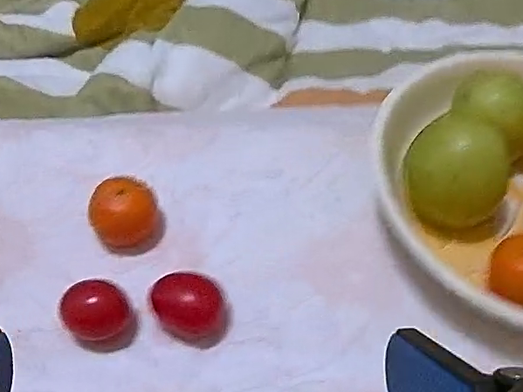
Q: Any idea how wide the red tomato located at (188,300) is?
(A) 1.9 centimeters (B) 5.8 centimeters (C) 3.3 centimeters (D) 1.1 centimeters
A: C
Q: Depth reading at the red tomato located at (188,300)?
(A) 5.2 centimeters (B) 9.2 centimeters (C) 28.8 centimeters (D) 16.3 centimeters
A: C
